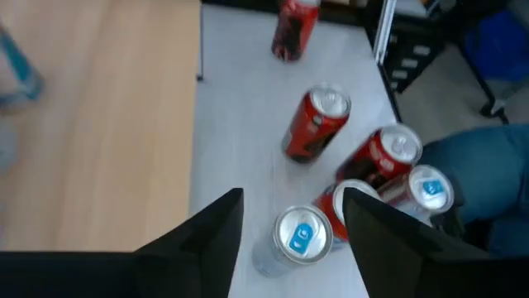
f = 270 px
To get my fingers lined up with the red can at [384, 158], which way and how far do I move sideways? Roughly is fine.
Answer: Right 0.13 m.
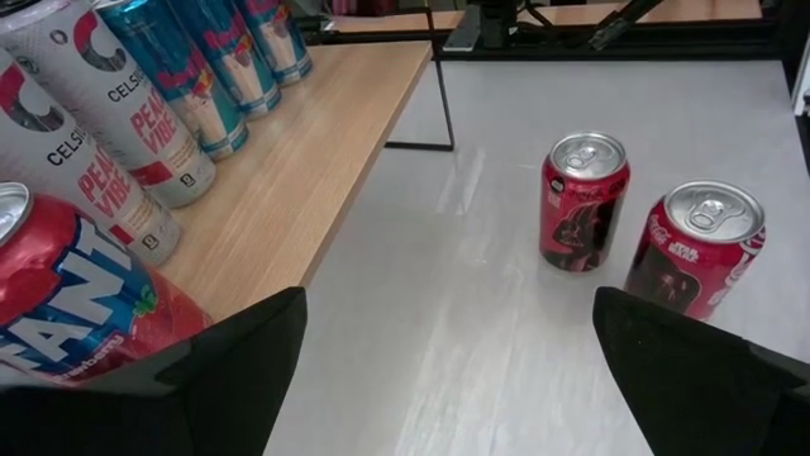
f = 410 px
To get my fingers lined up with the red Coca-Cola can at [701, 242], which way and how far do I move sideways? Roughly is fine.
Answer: Right 0.17 m.
